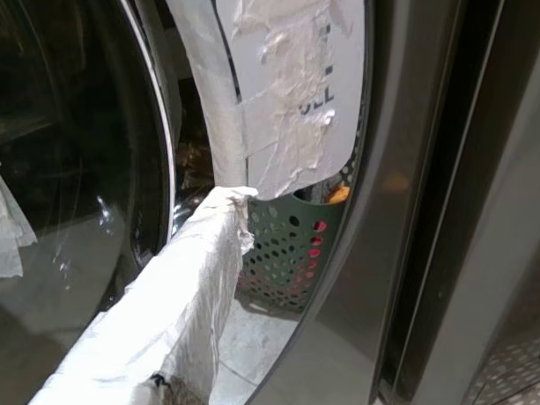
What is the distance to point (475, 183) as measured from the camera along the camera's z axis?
329 millimetres

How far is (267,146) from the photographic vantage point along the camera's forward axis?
0.684 feet

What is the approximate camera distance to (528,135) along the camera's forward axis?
301mm

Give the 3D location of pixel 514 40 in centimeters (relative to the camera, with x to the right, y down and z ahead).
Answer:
(11.4, -7.6, 25.9)

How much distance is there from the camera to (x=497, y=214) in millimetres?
348

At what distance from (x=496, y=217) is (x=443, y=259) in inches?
2.00

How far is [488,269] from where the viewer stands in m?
0.392

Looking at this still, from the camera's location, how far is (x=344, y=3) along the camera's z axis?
0.192 m

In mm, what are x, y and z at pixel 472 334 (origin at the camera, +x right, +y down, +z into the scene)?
(172, 112, 463)

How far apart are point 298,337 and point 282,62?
0.200m

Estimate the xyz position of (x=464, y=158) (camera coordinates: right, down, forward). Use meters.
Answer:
(0.111, -0.026, 0.318)

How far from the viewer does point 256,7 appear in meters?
0.175

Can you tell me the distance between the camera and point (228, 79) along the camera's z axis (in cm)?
18.4

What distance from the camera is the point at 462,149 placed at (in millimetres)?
313

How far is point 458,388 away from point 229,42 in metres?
0.489
